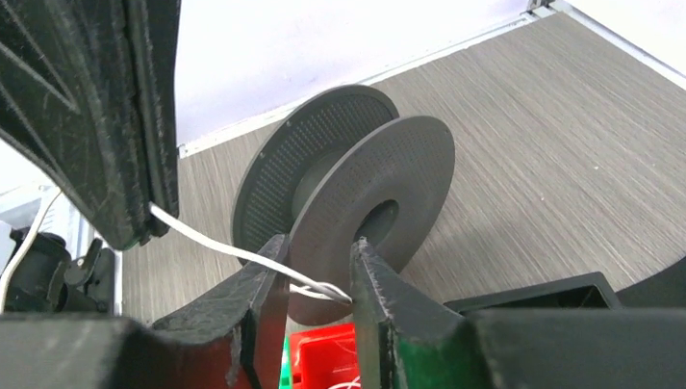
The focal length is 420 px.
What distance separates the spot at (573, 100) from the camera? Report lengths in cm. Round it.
Depth: 53 centimetres.
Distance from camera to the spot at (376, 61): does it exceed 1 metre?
No.
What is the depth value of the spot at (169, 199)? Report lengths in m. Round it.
0.11 metres, roughly.
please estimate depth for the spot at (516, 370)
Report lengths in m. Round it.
About 0.03 metres.
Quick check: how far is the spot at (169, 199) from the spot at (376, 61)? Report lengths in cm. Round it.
Straight line: 64 centimetres.
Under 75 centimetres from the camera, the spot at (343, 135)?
Yes.
